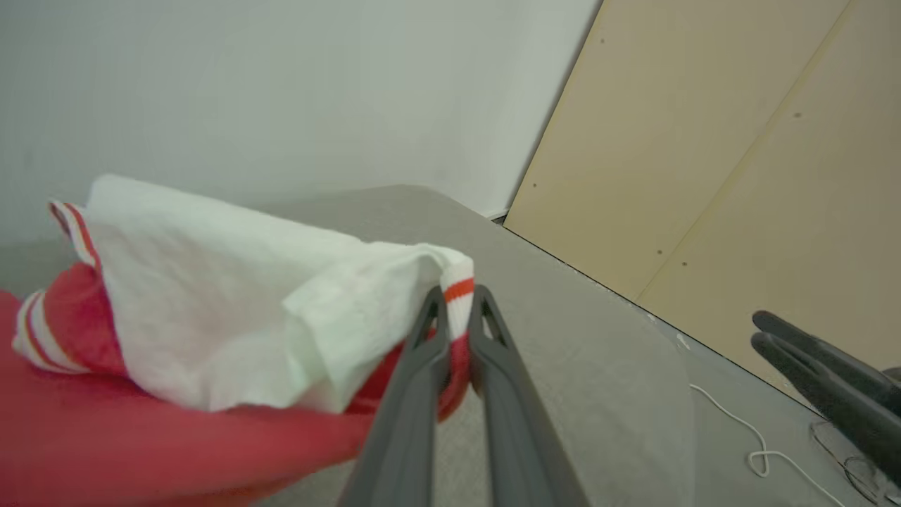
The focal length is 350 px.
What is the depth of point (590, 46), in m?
1.020
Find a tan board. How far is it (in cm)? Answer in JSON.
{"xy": [690, 65], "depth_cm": 86.6}
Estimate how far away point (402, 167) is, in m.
0.801
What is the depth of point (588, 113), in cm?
108.4
